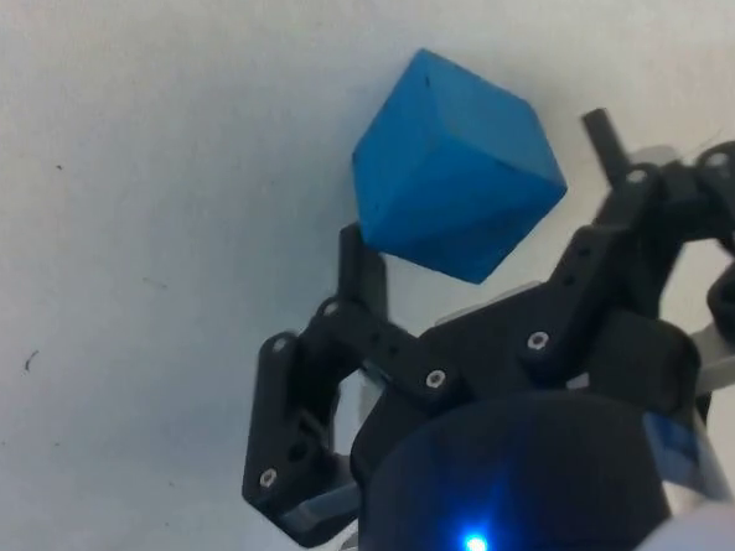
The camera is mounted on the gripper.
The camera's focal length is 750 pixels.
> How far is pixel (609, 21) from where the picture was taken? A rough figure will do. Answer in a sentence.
I'd estimate 26 centimeters.
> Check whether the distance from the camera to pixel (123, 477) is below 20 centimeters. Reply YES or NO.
NO
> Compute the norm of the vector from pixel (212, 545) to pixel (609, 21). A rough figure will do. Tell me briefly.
Straight line: 40 centimeters.
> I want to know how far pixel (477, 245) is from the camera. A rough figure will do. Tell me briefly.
Roughly 26 centimeters from the viewpoint.
